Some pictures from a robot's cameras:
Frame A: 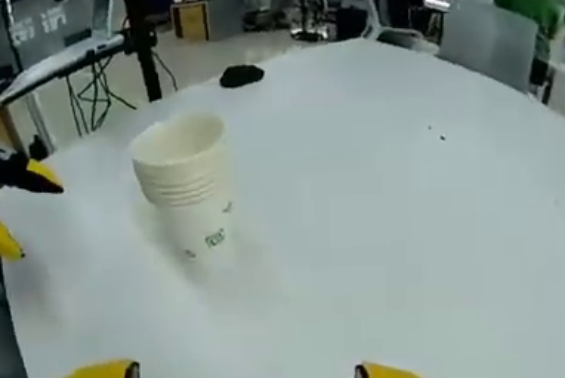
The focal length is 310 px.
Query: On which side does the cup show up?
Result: Left
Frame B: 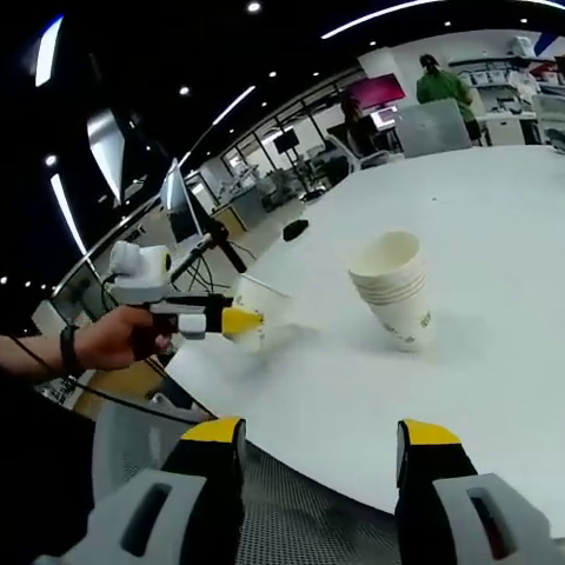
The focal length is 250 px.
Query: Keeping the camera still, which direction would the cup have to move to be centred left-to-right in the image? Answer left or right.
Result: Left
